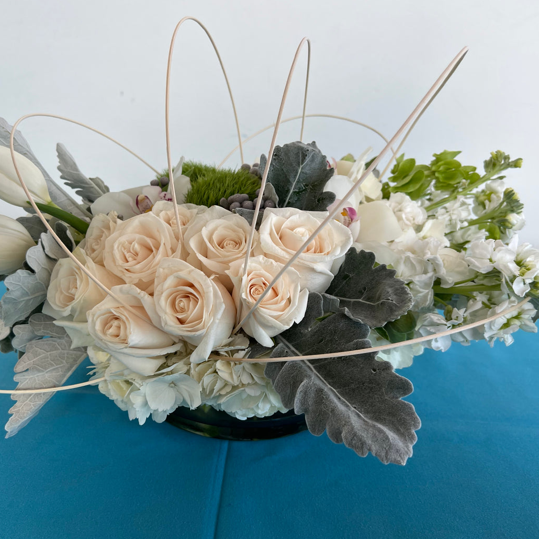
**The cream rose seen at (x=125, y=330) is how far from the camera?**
22.4 cm, roughly.

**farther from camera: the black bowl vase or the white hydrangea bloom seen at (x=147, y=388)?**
The black bowl vase is further.

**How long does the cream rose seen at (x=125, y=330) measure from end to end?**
5.9 cm, roughly.

